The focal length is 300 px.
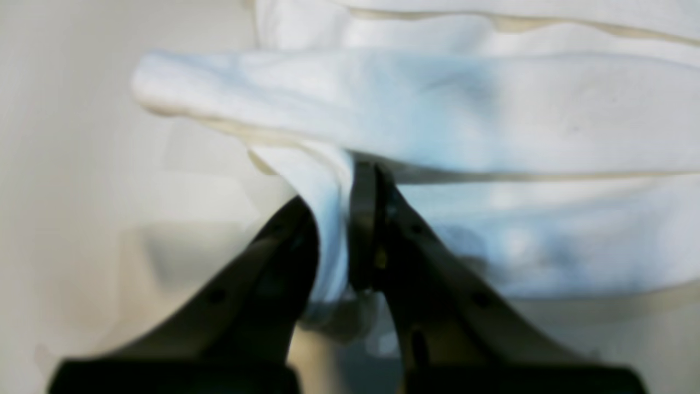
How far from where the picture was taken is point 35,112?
0.435 feet

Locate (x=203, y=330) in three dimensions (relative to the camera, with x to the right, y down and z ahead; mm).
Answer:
(-28, 24, 55)

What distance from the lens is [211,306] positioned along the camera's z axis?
0.06 metres

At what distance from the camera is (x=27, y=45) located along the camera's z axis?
0.13 metres

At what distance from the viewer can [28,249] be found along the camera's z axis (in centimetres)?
13.9

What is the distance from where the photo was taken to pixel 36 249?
139 mm

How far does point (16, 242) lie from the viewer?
0.455ft

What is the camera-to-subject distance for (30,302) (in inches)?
5.57

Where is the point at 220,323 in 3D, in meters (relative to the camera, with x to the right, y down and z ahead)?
(-0.026, 0.023, 0.057)

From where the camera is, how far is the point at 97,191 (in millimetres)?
137

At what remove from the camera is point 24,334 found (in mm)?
142
